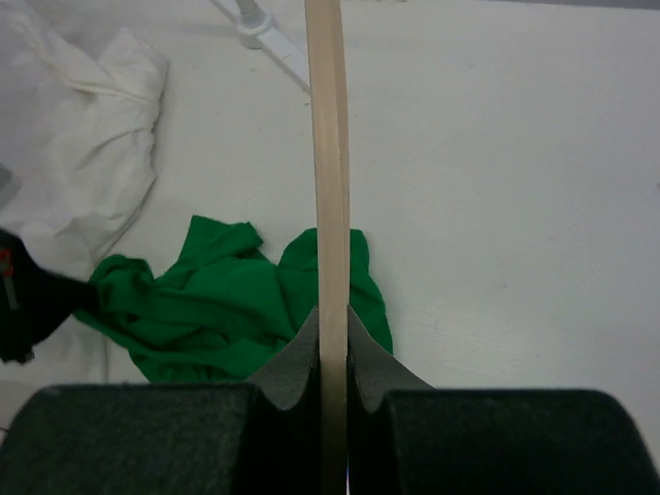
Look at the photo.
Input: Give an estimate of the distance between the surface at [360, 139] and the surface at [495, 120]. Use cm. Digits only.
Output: 16.7
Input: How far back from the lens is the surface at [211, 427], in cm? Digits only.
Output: 3.2
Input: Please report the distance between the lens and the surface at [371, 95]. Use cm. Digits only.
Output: 53.6
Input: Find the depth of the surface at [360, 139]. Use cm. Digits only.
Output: 51.6
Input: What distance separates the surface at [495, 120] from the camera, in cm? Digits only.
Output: 49.4
